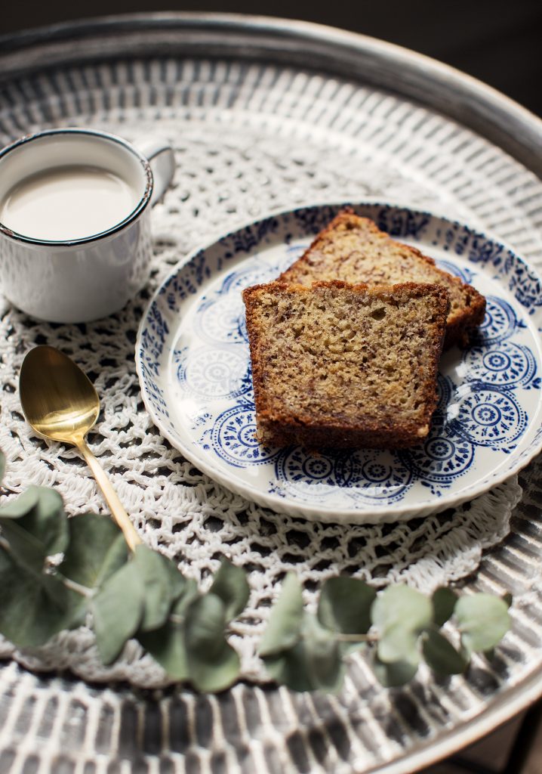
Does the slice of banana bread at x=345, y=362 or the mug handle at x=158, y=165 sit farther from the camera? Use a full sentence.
Of the slice of banana bread at x=345, y=362 and the mug handle at x=158, y=165, the one sitting further away is the mug handle.
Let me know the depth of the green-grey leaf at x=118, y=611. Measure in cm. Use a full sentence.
From the lens, the green-grey leaf at x=118, y=611 is about 46.0 centimetres away.
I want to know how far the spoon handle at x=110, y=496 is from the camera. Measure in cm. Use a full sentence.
Measured from the camera, the spoon handle at x=110, y=496 is 52.6 centimetres away.
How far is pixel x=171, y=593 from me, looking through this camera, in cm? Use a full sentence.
The camera sees pixel x=171, y=593 at a depth of 47.3 centimetres.
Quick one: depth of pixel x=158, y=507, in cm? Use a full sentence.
The depth of pixel x=158, y=507 is 53.7 centimetres.
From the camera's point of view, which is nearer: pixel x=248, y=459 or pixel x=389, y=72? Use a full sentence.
From the camera's viewpoint, the closer of pixel x=248, y=459 and pixel x=389, y=72 is pixel x=248, y=459.
